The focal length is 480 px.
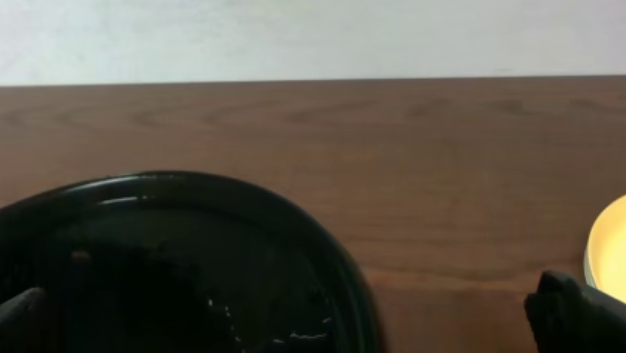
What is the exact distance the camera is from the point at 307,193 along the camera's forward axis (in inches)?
16.59

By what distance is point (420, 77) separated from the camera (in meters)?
0.606

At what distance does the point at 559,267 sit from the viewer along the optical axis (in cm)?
33.6

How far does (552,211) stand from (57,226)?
399 mm

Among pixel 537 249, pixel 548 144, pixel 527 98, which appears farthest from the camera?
pixel 527 98

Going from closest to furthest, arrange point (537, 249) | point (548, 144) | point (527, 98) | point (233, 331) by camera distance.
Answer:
point (233, 331) → point (537, 249) → point (548, 144) → point (527, 98)

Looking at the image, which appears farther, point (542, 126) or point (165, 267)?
point (542, 126)

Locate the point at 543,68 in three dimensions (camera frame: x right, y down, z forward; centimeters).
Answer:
(27.3, -12.8, 58.1)

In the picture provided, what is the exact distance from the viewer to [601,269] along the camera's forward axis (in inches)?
12.68

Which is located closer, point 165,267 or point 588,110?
point 165,267

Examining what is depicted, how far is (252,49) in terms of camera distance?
608 mm

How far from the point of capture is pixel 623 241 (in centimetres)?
33.5

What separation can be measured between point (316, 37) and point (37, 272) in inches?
15.83

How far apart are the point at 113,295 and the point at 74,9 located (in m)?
0.445

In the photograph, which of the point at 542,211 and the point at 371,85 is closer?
the point at 542,211

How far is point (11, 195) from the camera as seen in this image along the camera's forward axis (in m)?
0.448

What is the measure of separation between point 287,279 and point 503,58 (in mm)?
407

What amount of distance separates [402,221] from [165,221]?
0.629 ft

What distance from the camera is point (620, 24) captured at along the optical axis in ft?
1.779

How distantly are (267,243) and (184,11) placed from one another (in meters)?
0.368

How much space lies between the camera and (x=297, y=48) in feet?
1.971

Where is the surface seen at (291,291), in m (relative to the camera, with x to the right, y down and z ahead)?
(-0.015, 0.076, 0.325)

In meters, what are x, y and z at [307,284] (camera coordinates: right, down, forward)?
(-0.004, 0.071, 0.328)
